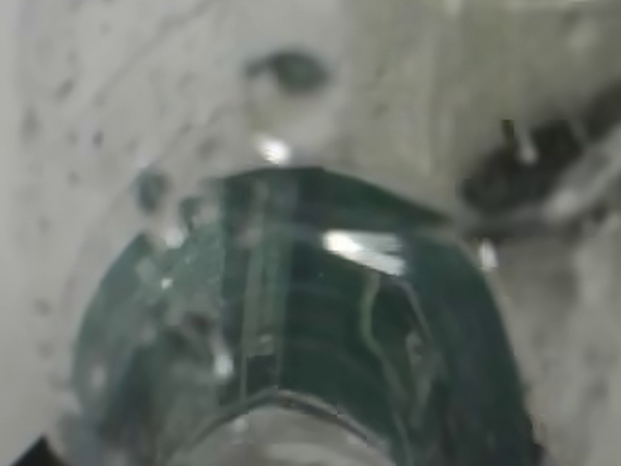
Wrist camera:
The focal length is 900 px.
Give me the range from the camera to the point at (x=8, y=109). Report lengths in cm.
31.8 cm.

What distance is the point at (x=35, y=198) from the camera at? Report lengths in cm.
27.7 cm.

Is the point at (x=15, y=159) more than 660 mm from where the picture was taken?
No.

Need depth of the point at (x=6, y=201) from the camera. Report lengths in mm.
277 mm.

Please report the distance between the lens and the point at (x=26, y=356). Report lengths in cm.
22.8 cm.

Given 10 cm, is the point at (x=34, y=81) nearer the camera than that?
No.

